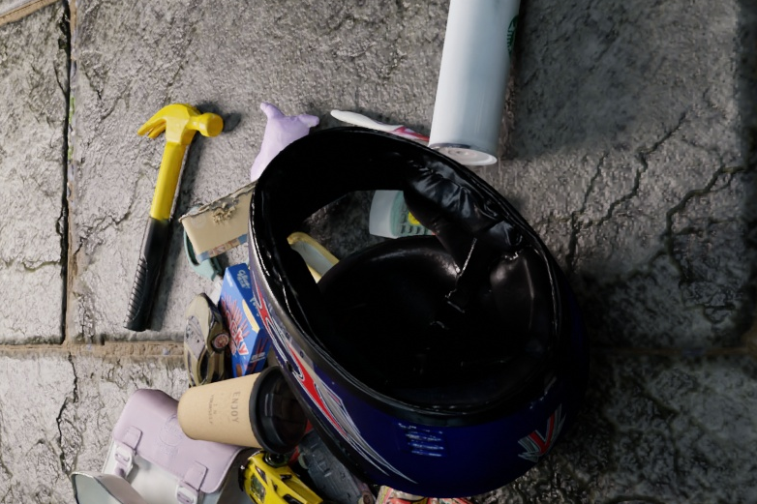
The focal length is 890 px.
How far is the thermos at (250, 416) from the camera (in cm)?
95.9
